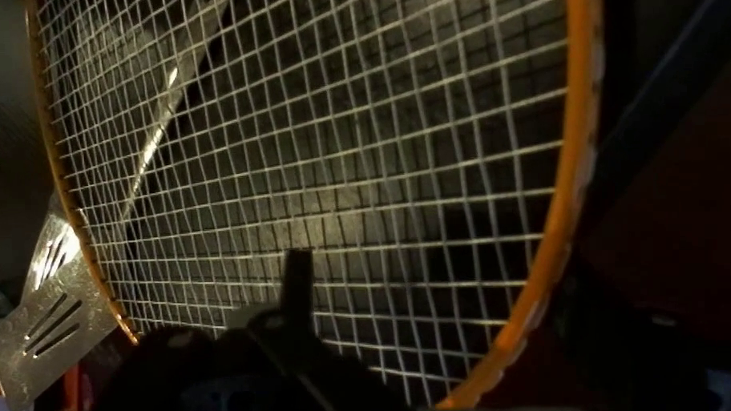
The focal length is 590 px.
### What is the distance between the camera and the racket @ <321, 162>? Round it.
19 centimeters

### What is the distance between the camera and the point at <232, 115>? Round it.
22 centimeters

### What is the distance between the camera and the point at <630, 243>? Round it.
13 centimeters

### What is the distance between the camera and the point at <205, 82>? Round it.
22 centimeters

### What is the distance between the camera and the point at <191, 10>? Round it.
22 centimeters

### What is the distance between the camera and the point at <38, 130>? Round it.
36 centimeters

